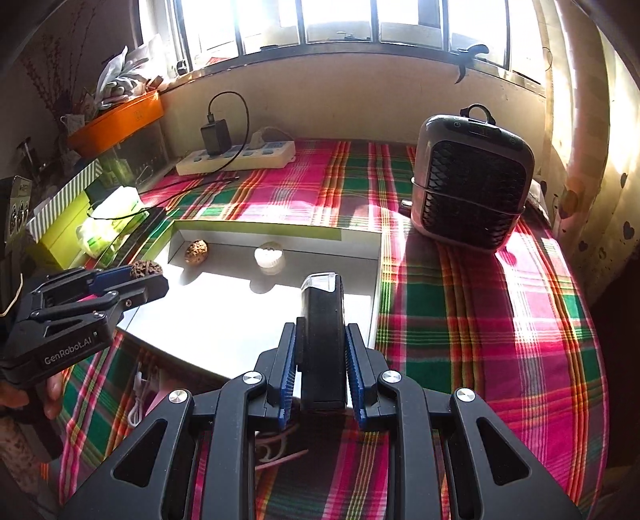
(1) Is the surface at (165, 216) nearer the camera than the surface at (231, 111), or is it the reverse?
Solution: The surface at (165, 216).
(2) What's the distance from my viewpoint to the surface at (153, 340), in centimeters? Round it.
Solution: 19 cm.
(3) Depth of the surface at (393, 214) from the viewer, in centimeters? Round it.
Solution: 28 cm.
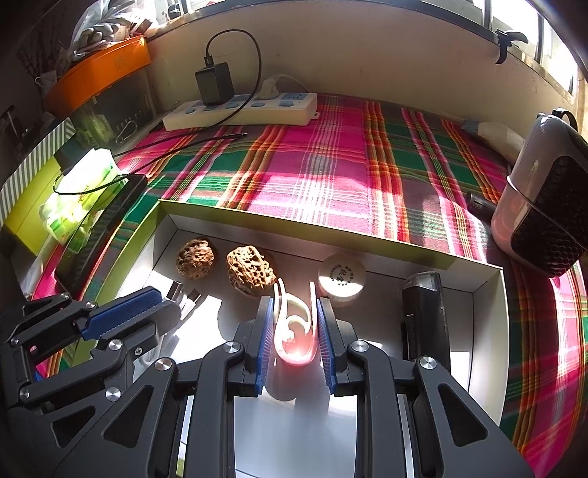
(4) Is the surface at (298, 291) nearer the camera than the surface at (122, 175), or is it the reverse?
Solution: The surface at (298, 291).
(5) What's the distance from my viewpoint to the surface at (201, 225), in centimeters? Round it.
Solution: 15 cm.
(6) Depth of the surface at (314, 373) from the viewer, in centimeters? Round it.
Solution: 11 cm.
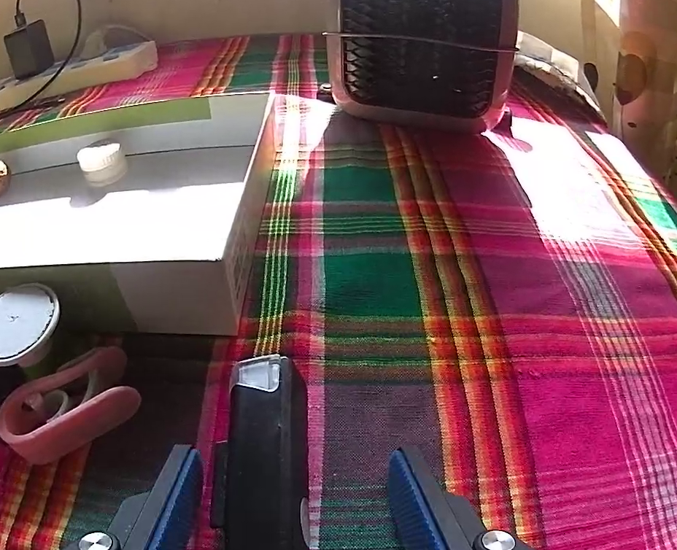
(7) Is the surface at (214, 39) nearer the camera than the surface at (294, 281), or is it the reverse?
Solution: The surface at (294, 281).
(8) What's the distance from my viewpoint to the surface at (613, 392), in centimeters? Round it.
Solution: 14 cm.
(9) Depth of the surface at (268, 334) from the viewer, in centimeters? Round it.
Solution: 16 cm.
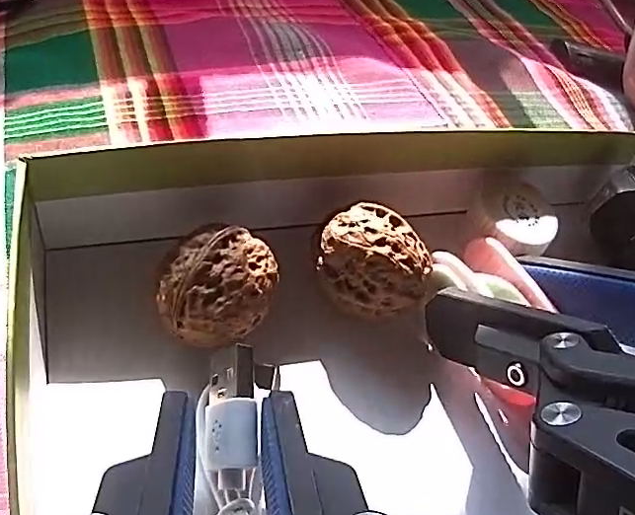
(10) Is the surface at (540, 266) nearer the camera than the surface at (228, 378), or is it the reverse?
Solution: The surface at (228, 378).
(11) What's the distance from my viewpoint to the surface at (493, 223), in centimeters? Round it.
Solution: 17 cm.
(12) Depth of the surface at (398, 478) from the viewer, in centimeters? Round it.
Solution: 14 cm.
